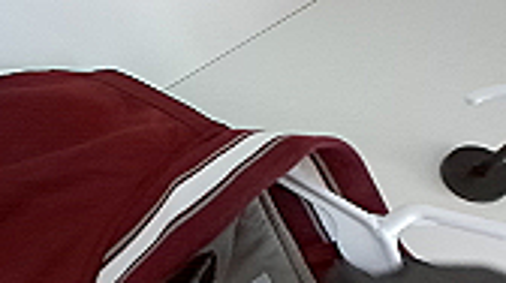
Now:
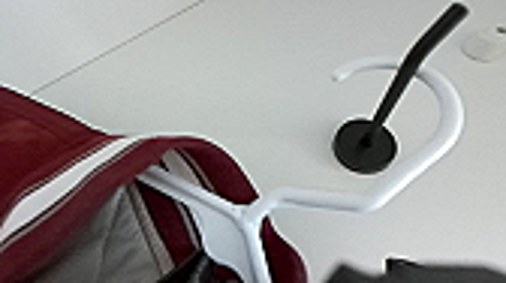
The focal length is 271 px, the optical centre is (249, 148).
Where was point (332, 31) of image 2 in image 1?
[442, 46]
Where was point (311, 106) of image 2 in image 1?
[417, 126]
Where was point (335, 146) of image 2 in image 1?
[444, 170]
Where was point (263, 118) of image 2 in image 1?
[366, 135]
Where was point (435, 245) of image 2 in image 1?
out of view
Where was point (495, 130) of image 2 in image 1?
out of view
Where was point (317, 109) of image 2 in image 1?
[424, 130]
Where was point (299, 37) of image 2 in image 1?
[405, 51]
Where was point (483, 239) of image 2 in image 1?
out of view
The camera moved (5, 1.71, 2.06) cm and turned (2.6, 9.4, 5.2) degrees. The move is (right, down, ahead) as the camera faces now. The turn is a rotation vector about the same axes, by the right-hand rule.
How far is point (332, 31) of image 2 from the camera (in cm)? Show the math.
Match in image 1: (442, 46)
Lens distortion: small
With the camera's turn undone = (442, 46) rotated by (-2.6, -9.4, -5.2) degrees = (371, 55)
Shift in x = 371 - 332 = 39 px
Pixels from centre = 371 - 249 = 122 px
Depth = (focal length × move right - pixels from centre × move ahead) / shift = (271 × 5 - 122 × 2.06) / 39 = (1355 - 251.32) / 39 = 1103.68 / 39 = 28.3 cm
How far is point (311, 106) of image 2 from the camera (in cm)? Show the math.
Match in image 1: (417, 126)
Lens distortion: small
With the camera's turn undone = (417, 126) rotated by (-2.6, -9.4, -5.2) degrees = (358, 128)
Shift in x = 358 - 311 = 47 px
Pixels from centre = 358 - 249 = 109 px
Depth = (focal length × move right - pixels from centre × move ahead) / shift = (271 × 5 - 109 × 2.06) / 47 = (1355 - 224.54) / 47 = 1130.46 / 47 = 24.1 cm
